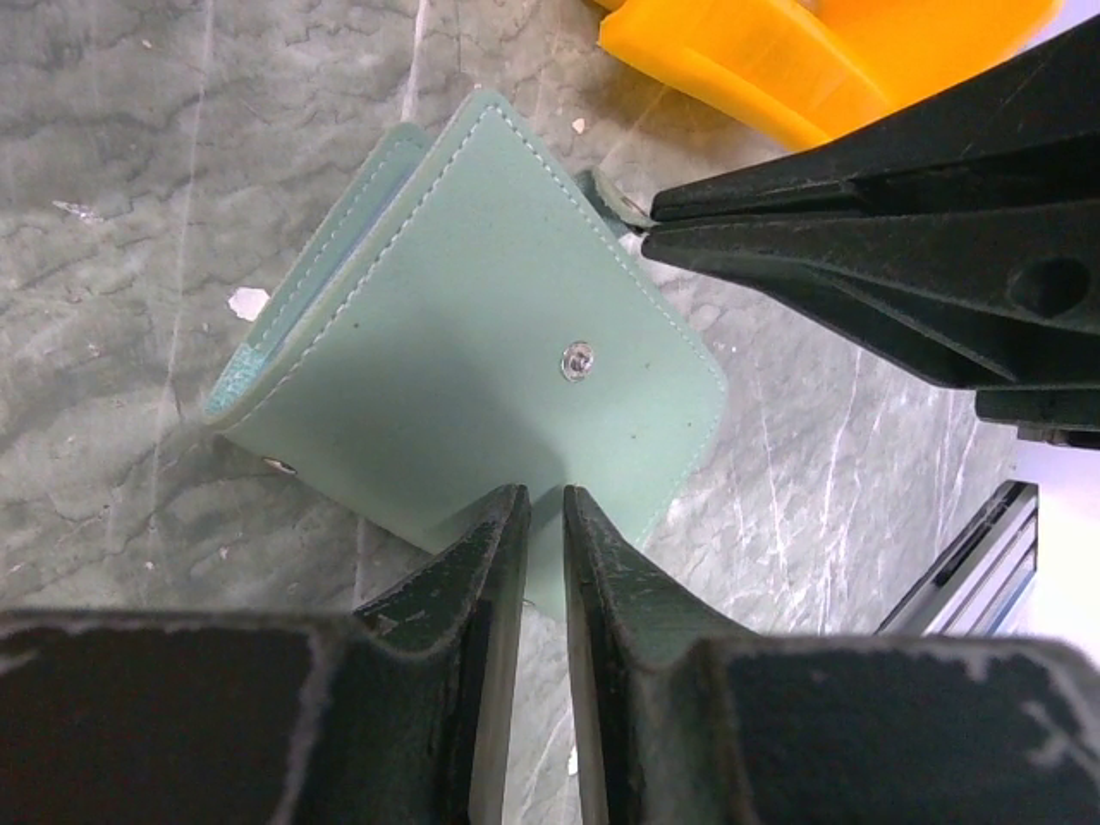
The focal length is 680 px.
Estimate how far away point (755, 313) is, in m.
0.240
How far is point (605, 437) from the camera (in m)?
0.157
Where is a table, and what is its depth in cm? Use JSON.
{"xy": [138, 207], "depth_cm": 11.4}
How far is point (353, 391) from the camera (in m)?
0.120
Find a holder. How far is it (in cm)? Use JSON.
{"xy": [499, 344], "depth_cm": 13.4}
